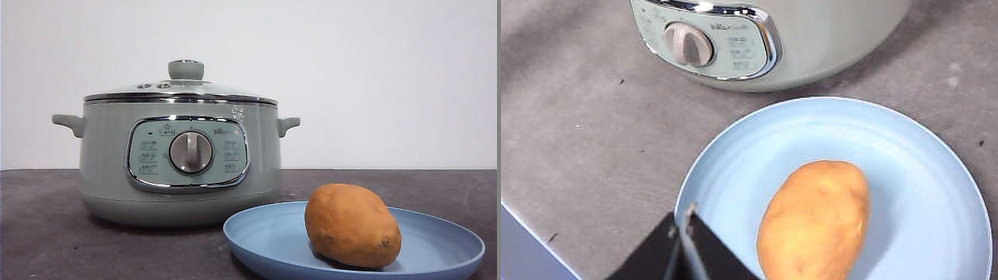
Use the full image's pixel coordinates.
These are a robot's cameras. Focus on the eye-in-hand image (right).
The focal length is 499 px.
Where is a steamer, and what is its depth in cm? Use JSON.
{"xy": [840, 19], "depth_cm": 34.5}
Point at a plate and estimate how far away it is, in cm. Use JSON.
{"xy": [939, 198], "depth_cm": 33.6}
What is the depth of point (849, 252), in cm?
29.7
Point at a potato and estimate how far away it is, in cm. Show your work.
Pixel: (814, 231)
Edge pixels: (768, 206), (860, 249)
Size in the image = √((860 - 768)² + (249 - 206)²) = 102 px
Real size ≈ 6.0 cm
Distance = focal length × real size / size in the image = 499 × 6.0 / 102 = 29.4 cm
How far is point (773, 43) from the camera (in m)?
0.34
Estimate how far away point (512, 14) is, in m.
0.58
